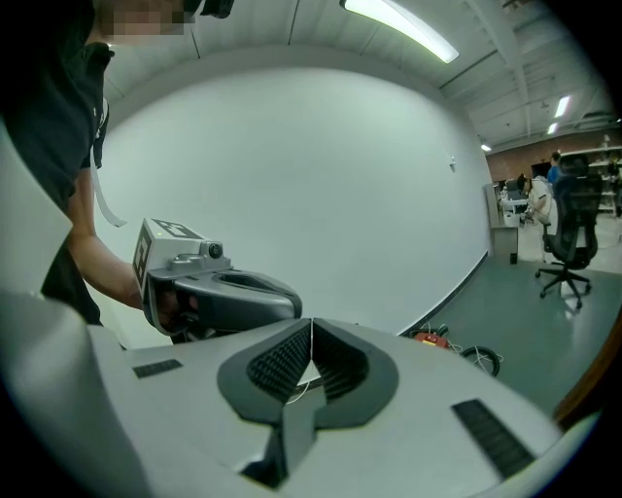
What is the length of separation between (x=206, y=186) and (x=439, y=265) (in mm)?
1694

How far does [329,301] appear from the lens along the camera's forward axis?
77.1 cm

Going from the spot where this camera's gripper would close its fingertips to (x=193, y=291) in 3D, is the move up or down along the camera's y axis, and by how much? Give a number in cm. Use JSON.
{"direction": "up", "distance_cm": 2.0}

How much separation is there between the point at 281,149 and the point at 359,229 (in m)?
0.595

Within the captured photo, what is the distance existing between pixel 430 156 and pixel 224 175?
152.6cm

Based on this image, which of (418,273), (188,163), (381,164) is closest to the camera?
(188,163)

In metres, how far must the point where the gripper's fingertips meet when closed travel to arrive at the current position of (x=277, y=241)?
0.609

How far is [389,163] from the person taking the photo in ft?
2.678

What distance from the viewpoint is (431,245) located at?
949mm

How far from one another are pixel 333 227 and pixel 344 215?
90 mm

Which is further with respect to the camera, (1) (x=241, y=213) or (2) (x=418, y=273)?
(2) (x=418, y=273)

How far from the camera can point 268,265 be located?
0.687m

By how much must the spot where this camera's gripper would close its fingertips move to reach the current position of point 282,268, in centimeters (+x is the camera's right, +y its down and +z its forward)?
(-13.5, 5.4, 59.6)

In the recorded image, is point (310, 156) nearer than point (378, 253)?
Yes

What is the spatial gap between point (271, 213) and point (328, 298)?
53.2 cm

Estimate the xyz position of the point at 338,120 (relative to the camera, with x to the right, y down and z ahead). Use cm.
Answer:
(16.7, -77.7, 72.1)

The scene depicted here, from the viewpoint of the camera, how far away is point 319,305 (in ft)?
2.487

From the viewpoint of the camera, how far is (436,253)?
971 millimetres

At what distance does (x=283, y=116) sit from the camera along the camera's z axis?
0.647 metres

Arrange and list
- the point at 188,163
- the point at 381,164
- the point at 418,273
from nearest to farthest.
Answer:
the point at 188,163 < the point at 381,164 < the point at 418,273

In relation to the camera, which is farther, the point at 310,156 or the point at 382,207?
the point at 382,207

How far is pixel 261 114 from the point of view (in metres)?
0.618

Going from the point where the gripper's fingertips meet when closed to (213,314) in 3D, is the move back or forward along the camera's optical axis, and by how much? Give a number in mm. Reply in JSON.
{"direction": "back", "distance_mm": 19}

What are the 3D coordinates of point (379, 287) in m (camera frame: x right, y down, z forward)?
(0.423, 0.251, 0.843)

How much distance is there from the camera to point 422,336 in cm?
53.8

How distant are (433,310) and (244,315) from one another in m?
1.537

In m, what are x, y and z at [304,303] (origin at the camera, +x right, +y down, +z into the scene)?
(-0.035, 0.300, 0.739)
